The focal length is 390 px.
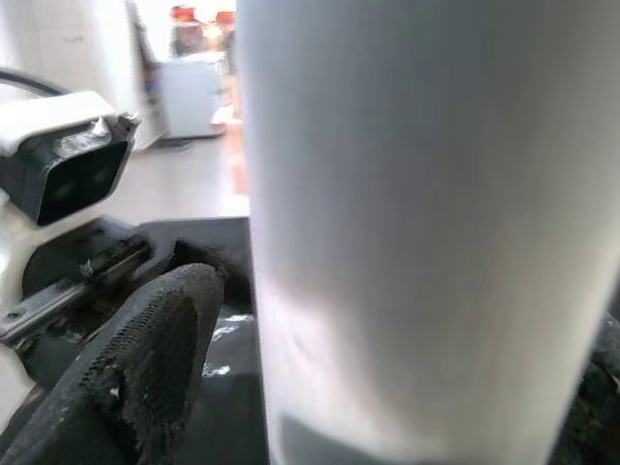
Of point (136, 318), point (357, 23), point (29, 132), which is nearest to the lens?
point (357, 23)

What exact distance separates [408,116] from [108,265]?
0.516 ft

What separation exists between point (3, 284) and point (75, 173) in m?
0.053

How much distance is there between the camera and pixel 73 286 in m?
0.153

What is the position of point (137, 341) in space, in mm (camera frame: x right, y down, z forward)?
(-29, 18, 64)

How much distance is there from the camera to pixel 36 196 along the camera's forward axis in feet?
0.458

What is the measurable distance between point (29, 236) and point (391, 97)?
0.164 meters

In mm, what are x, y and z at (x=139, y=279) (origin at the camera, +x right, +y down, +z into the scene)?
(-77, 22, 175)

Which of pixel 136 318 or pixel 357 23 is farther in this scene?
pixel 136 318

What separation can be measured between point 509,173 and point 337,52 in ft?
0.069

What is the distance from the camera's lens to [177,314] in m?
0.074

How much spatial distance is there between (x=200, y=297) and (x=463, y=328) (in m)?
0.055

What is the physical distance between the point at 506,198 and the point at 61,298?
0.159 metres

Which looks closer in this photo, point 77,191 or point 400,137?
point 400,137

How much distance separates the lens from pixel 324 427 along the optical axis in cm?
6.1

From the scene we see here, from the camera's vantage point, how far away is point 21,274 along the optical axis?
153 millimetres

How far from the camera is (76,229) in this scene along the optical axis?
0.548 ft

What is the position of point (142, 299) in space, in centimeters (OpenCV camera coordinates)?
(-3.1, 1.3, 7.4)

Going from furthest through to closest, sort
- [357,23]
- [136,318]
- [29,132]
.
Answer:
[29,132]
[136,318]
[357,23]

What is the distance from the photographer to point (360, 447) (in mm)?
60

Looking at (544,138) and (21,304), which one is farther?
(21,304)

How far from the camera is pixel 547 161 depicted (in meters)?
0.040

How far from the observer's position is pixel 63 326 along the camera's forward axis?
14.8 centimetres
